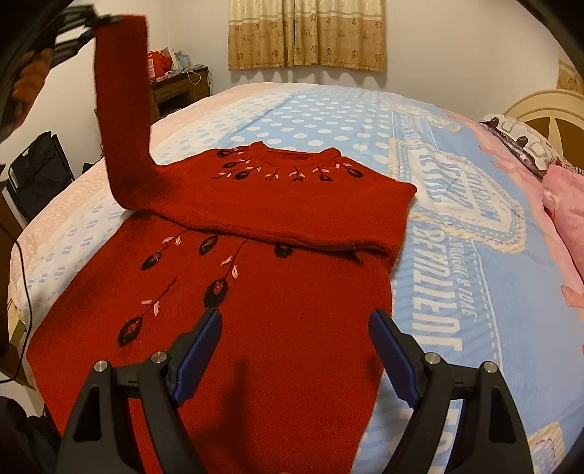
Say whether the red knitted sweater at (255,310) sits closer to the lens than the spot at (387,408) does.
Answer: No.
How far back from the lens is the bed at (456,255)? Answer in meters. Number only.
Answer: 0.212
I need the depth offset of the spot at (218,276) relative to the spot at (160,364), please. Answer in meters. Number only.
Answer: 0.128
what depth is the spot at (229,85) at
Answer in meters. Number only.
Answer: 1.884
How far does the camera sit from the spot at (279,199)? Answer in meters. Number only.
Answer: 0.266
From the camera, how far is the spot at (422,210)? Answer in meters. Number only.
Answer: 0.272
